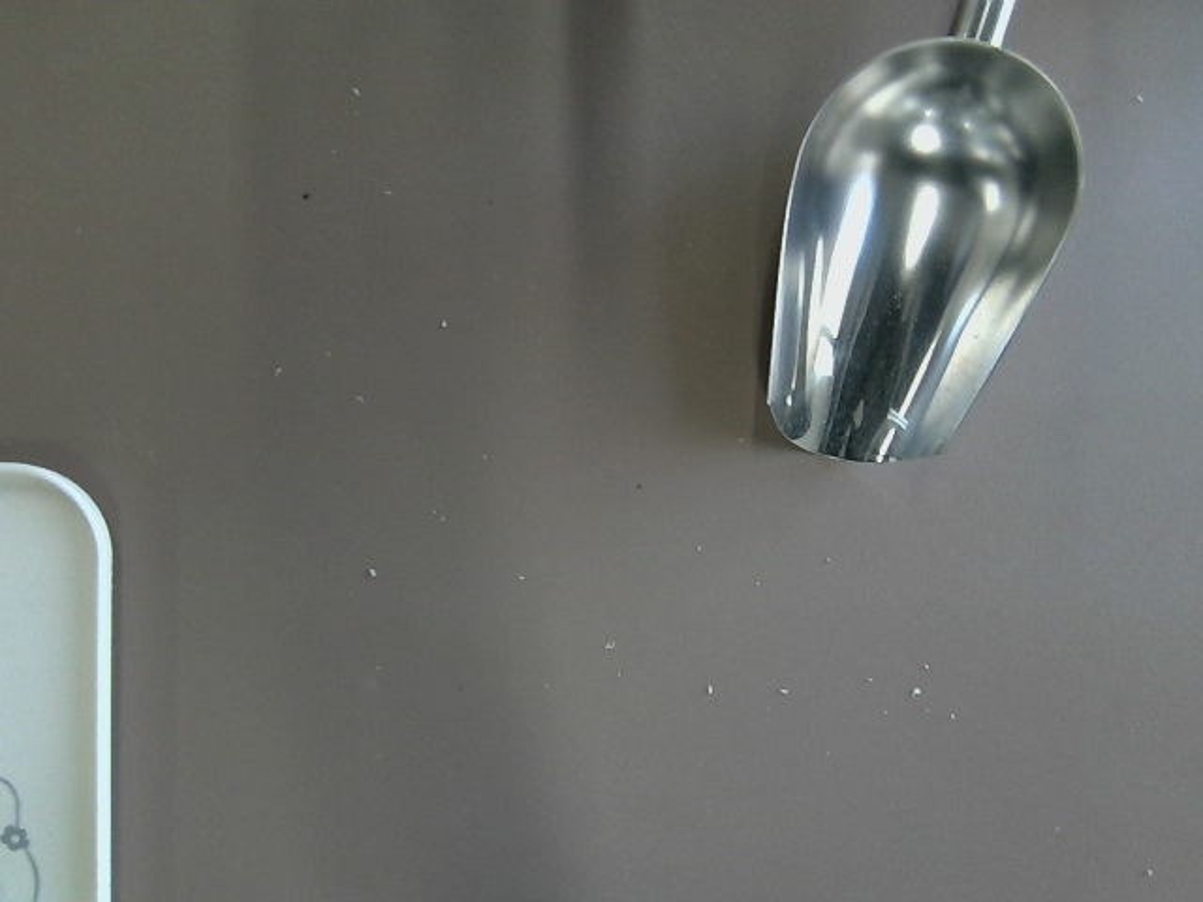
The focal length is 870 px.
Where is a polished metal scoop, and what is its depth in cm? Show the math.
Location: (933, 196)
Edges: (803, 448), (1003, 50)
Span in the image = √((1003 - 803)² + (448 - 50)²) = 445 px
Real span ≈ 15.0 cm
Depth = focal length · real span / span in the image = 870 · 15.0 / 445 = 29.3 cm
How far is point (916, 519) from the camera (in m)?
0.340
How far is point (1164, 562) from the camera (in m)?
0.343
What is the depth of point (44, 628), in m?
0.329
